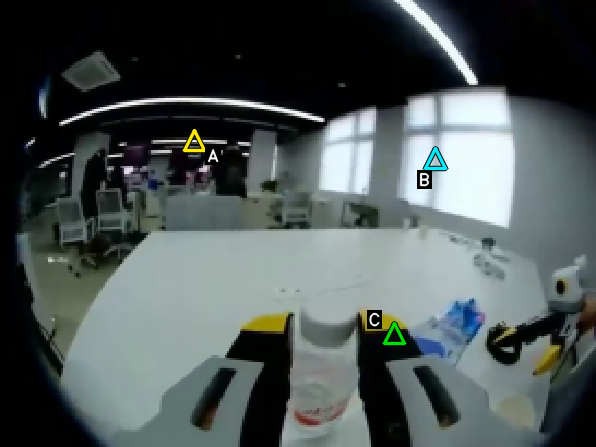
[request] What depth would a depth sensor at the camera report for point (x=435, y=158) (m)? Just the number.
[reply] 2.21
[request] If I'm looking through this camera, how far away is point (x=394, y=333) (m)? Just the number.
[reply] 0.08
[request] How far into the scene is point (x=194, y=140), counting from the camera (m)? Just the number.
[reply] 4.23
